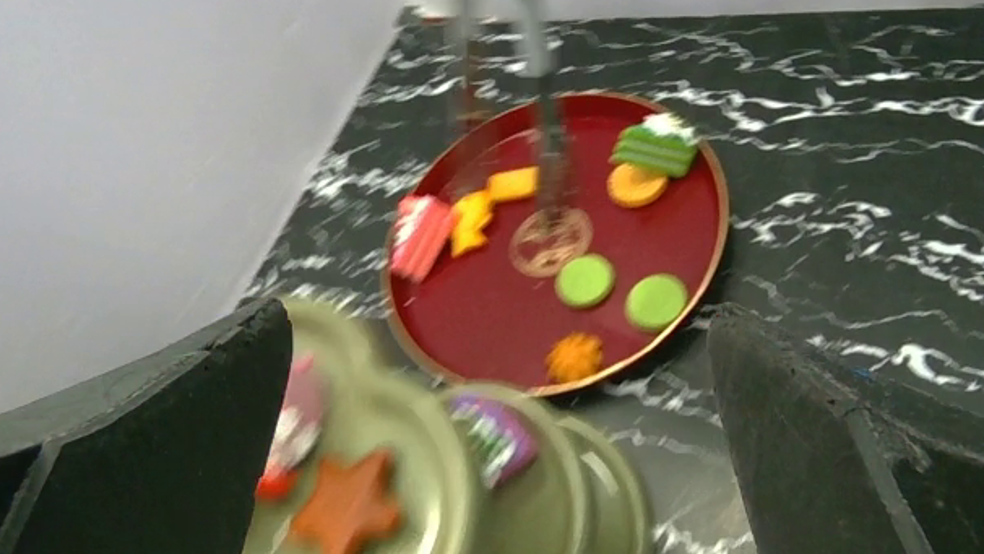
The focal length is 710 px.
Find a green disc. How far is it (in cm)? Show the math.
Pixel: (585, 278)
Edge pixels: (564, 302), (606, 260)
Span in the image = sqrt((606 - 564)^2 + (302 - 260)^2) = 59 px
Real span ≈ 4.9 cm
Distance = focal length * real span / span in the image = 710 * 4.9 / 59 = 59.0 cm
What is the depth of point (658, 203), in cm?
59.4
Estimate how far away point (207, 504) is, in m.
0.109
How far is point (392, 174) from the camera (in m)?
0.744
